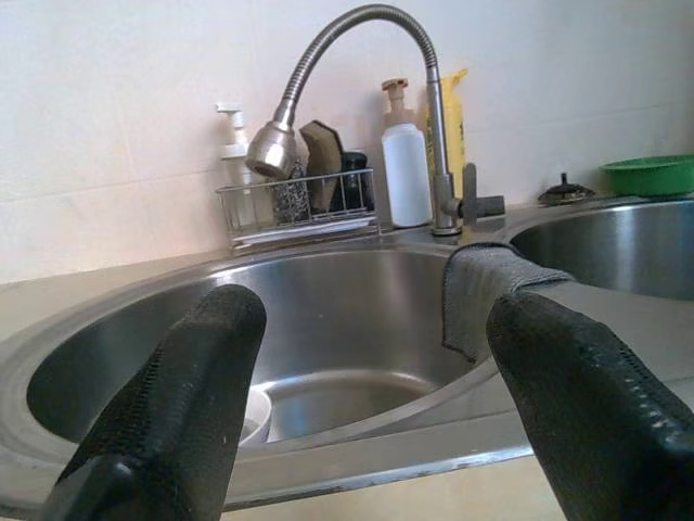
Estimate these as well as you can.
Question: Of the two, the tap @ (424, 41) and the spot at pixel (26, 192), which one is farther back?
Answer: spot at pixel (26, 192)

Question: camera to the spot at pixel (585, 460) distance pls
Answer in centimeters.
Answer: 7

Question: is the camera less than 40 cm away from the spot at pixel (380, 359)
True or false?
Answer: false

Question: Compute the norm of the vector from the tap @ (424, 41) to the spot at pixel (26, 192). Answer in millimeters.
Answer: 552

